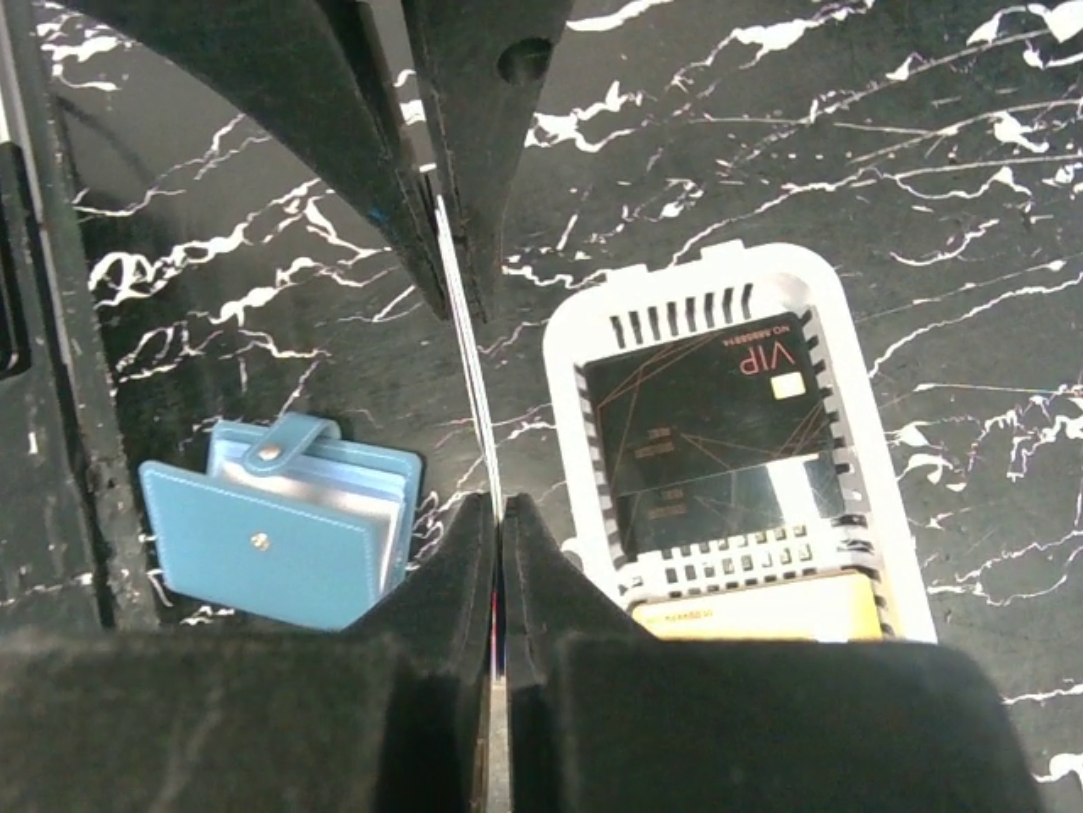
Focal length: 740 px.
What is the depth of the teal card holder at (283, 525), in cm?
30.2
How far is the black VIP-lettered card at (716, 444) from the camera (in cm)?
28.7
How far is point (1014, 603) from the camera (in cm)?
26.9
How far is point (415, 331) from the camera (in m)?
0.33
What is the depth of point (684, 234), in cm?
30.8
